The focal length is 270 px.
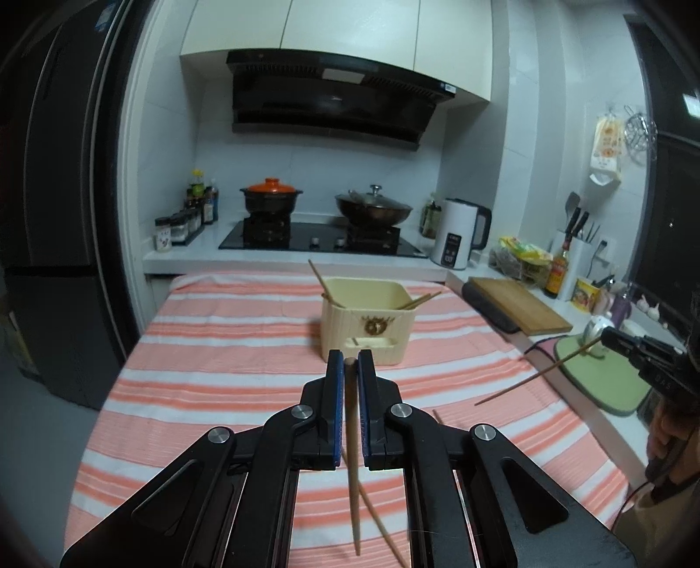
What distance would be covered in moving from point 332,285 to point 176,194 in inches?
32.86

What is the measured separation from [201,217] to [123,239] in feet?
1.657

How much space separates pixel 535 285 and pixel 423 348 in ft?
2.159

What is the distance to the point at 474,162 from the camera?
1.023 metres

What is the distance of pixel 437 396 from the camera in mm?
433

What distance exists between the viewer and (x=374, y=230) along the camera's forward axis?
1057 mm

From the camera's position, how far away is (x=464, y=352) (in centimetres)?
55.7

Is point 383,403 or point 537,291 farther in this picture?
point 537,291

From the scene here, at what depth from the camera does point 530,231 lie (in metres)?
0.943

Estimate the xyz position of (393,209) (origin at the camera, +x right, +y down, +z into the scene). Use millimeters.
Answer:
(170, -294, 957)

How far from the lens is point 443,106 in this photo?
3.739 ft

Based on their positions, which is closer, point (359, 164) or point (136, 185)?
point (136, 185)

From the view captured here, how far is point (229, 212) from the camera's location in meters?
1.211

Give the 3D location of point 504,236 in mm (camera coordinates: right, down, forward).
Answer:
(674, -228, 1003)

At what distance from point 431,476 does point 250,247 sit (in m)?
0.878

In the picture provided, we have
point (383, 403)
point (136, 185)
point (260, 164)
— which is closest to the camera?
point (383, 403)

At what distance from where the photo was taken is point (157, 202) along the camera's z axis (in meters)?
0.729

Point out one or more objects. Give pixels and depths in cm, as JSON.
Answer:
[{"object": "cream utensil holder", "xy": [368, 323], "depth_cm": 45.0}, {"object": "striped tablecloth", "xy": [210, 363], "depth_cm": 42.9}]
